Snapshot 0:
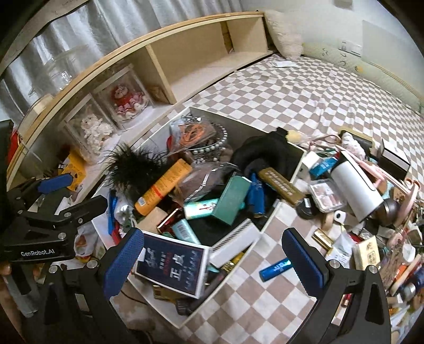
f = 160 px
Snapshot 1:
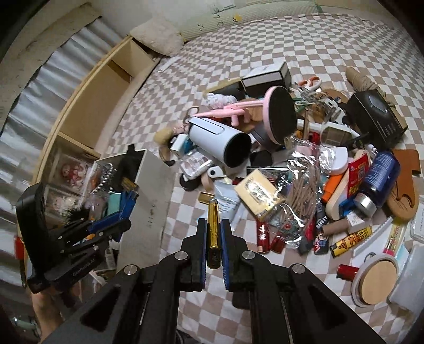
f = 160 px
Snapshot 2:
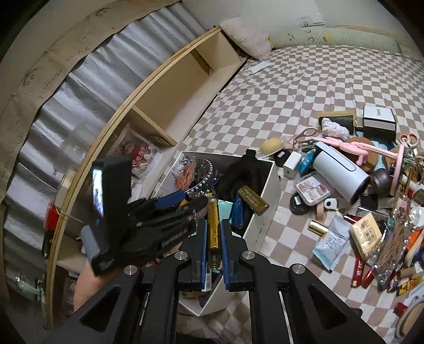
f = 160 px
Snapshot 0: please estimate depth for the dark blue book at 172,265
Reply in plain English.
I'd estimate 15.5 centimeters.
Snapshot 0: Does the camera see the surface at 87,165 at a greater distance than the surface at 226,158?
yes
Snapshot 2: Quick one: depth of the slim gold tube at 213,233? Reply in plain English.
I'd estimate 10.3 centimeters.
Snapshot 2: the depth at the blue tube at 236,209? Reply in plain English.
About 27.5 centimeters.
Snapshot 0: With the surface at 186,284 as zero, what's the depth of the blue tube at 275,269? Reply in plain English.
The blue tube at 275,269 is farther by 8.7 centimeters.
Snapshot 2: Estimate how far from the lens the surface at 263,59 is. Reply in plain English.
About 71.3 centimeters.
